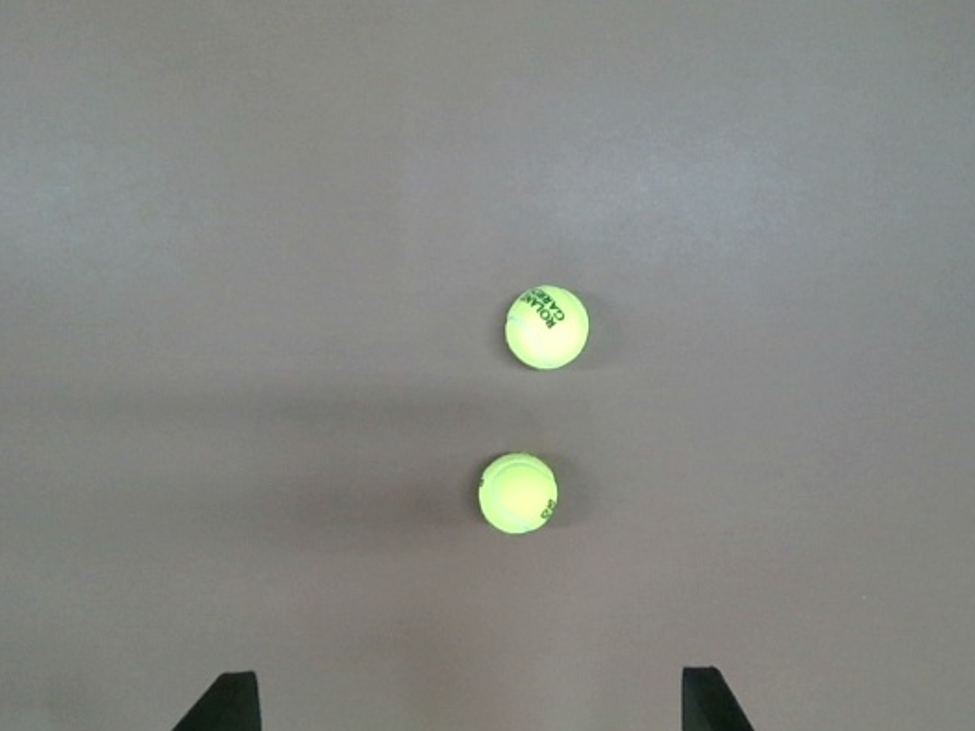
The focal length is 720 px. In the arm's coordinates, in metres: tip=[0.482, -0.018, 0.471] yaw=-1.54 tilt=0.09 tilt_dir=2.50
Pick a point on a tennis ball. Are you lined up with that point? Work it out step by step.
Tennis ball: pixel (517, 491)
Going straight down, the gripper lands at: (529, 390)
Offset right in the image ≈ -0.009 m
Offset up in the image ≈ -0.076 m
Image right, in the arm's axes = (cos(yaw), sin(yaw)) = (cos(-1.54), sin(-1.54)) = (0.031, -1.000)
Image up, in the arm's axes = (-sin(yaw), cos(yaw)) = (1.000, 0.031)
Move = offset right * image right + offset up * image up = -0.009 * (0.031, -1.000) + (-0.076) * (1.000, 0.031) = (-0.076, 0.007) m
Goal = tip + move = (0.482, -0.018) + (-0.076, 0.007) = (0.406, -0.011) m
Length of the move = sqrt((-0.076)^2 + 0.007^2) = 0.076 m
Lined up (within 0.02 m)? 0.076 >= 0.02, so no
